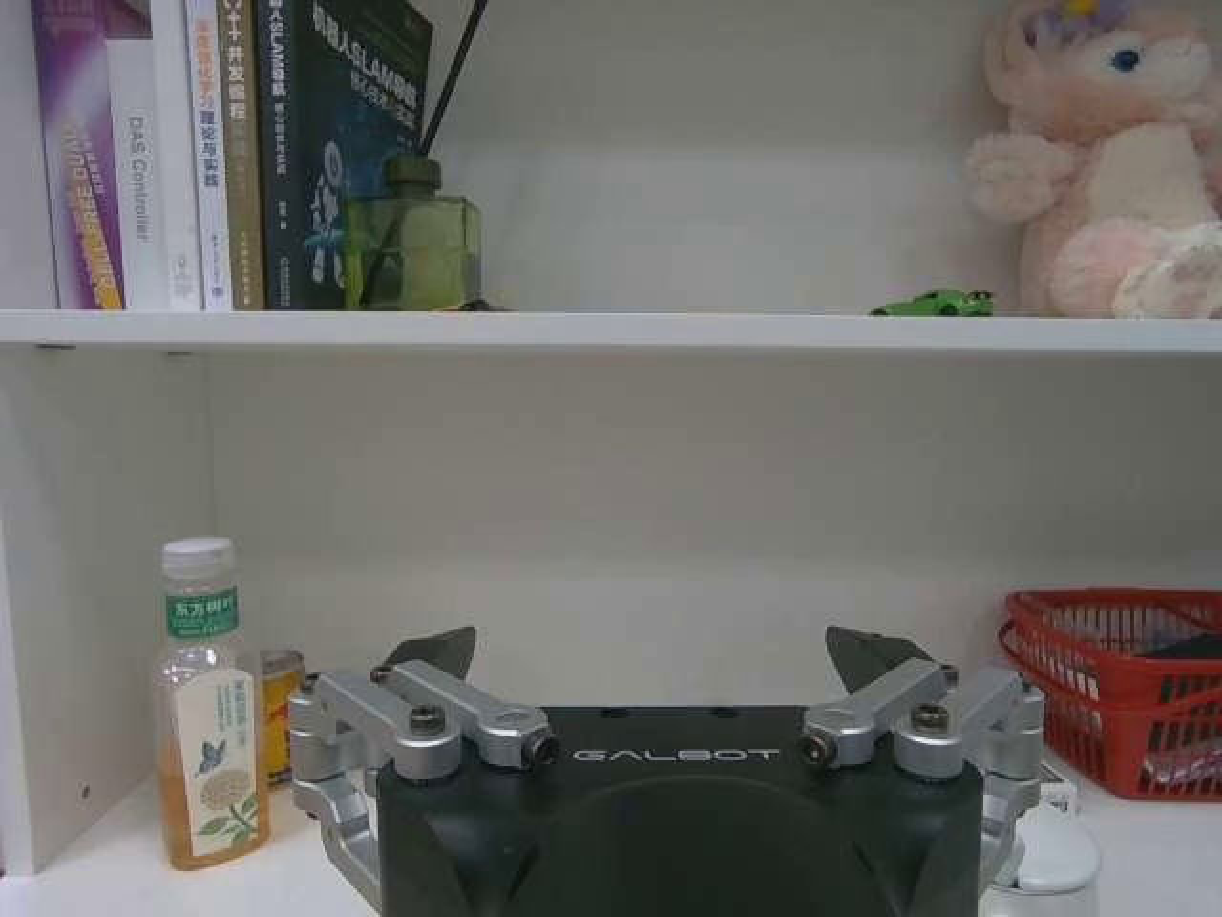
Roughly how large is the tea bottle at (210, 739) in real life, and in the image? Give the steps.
True size ~ 20.8 cm
Endpoints: (198, 537), (218, 863)
Size in pixels = sqrt((218 - 198)**2 + (863 - 537)**2) = 327 px
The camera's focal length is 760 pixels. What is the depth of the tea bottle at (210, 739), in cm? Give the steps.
Depth = focal length * true size / size in pixels = 760 * 20.8 / 327 = 48.3 cm
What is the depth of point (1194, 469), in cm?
69.5
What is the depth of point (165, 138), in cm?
46.6
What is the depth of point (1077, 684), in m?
0.576
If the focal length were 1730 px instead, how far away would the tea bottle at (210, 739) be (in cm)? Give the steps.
Depth = focal length * true size / size in pixels = 1730 * 20.8 / 327 = 110.0 cm
